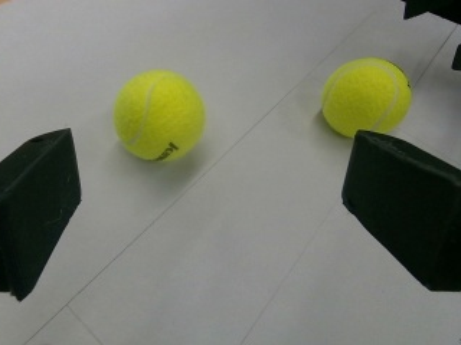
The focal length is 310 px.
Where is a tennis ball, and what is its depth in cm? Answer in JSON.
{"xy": [159, 111], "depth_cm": 20.0}
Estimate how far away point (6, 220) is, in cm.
6.4
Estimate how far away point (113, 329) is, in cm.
18.1
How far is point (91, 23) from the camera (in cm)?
33.6
